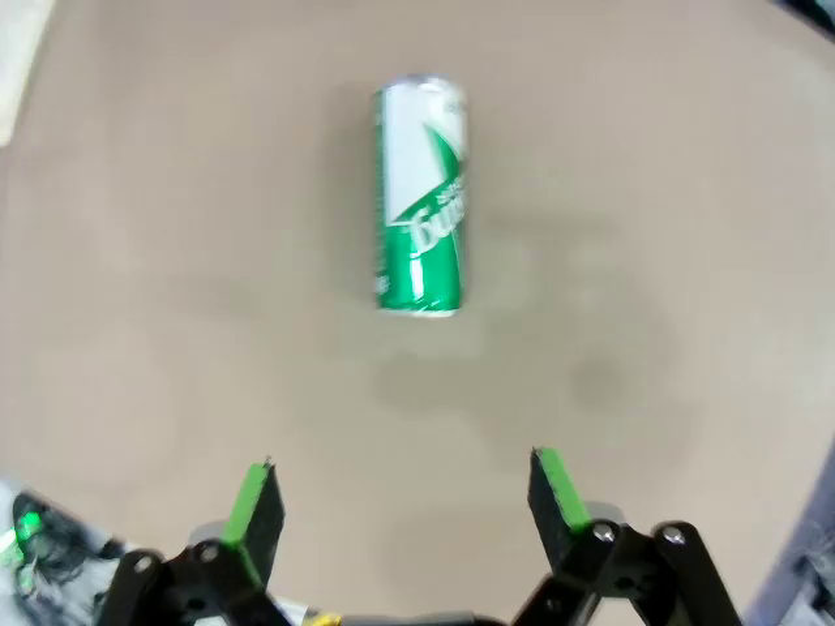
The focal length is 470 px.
- Hey, how wide's the can (cm)? Number only.
= 4.9
- Please report the distance between the lens and the can. Measure in cm. Number only.
= 24.1
